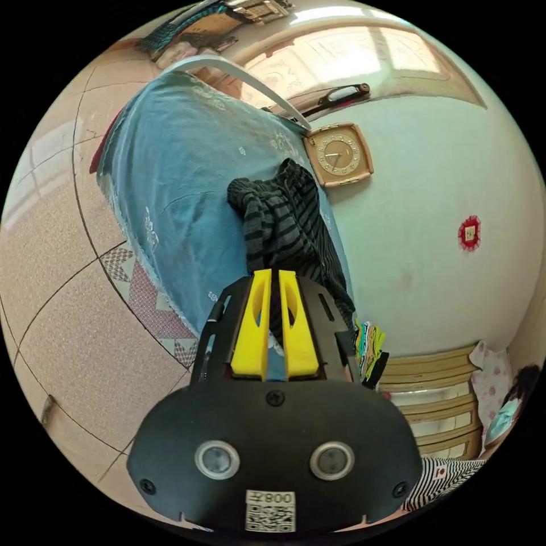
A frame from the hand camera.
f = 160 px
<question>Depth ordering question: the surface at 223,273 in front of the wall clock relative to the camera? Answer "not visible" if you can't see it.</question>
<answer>yes</answer>
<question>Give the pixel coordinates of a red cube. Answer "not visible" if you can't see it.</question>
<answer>not visible</answer>
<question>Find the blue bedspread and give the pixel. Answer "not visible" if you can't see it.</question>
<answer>182,187</answer>
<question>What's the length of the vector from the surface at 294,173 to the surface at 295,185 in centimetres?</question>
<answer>4.4</answer>
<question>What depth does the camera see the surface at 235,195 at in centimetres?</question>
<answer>28.8</answer>
